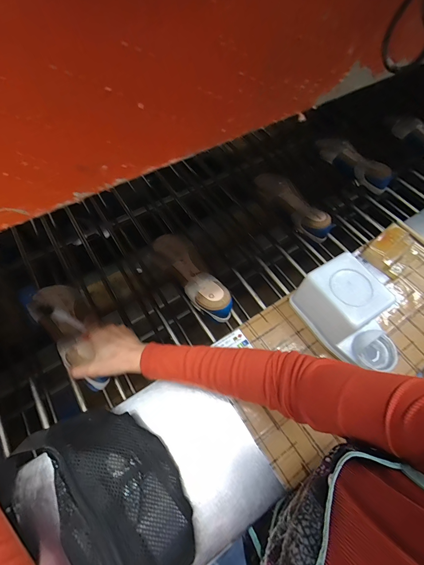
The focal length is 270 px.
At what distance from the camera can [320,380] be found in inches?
11.82

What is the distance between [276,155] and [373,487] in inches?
31.24

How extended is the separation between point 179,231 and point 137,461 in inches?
31.64

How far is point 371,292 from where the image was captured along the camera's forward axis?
0.414 m

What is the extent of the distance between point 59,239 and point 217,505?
0.909 metres

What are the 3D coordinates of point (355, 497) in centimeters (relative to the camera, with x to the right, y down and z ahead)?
(11.9, 17.9, 22.2)

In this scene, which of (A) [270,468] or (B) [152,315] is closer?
(A) [270,468]

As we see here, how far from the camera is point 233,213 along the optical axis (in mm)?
960

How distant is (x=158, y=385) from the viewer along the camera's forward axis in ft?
1.462

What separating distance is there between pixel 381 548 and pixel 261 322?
337 mm

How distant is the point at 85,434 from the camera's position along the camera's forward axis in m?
0.348

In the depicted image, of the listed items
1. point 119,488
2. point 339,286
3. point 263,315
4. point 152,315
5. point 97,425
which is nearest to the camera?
point 119,488

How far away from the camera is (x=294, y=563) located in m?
0.206

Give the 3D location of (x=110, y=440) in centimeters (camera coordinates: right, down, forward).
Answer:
(-13.0, 20.2, 34.3)

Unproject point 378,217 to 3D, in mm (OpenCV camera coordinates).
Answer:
(478, -187, 770)

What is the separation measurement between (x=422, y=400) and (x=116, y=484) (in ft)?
1.095

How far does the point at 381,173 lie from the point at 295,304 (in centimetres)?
47.9

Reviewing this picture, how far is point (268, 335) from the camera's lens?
0.480 meters

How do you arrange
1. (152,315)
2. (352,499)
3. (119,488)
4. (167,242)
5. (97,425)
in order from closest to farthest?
(352,499)
(119,488)
(97,425)
(167,242)
(152,315)

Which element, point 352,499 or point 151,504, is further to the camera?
point 151,504

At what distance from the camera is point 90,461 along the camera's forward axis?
1.044ft

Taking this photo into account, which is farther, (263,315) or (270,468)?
(263,315)

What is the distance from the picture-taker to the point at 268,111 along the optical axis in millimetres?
176
